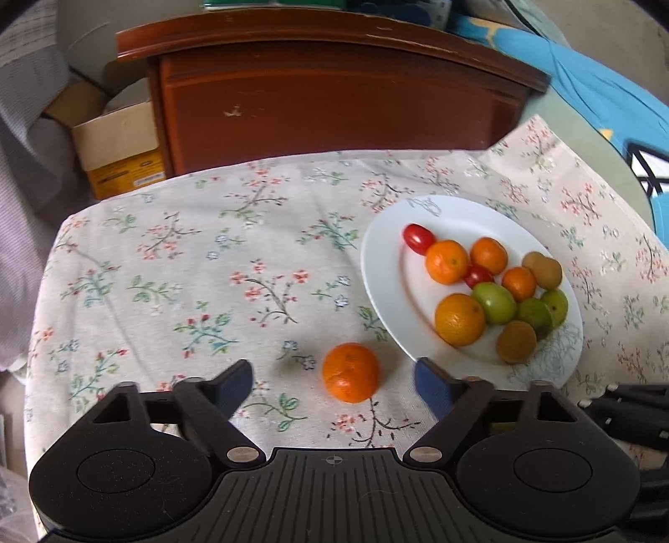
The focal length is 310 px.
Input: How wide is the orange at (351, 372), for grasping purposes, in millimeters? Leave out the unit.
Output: 31
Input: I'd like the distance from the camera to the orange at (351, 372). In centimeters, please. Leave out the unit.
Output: 15.7
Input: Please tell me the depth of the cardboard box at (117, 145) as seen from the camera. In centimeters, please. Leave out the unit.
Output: 30.1
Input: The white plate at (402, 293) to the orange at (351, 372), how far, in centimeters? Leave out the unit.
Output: 7.7
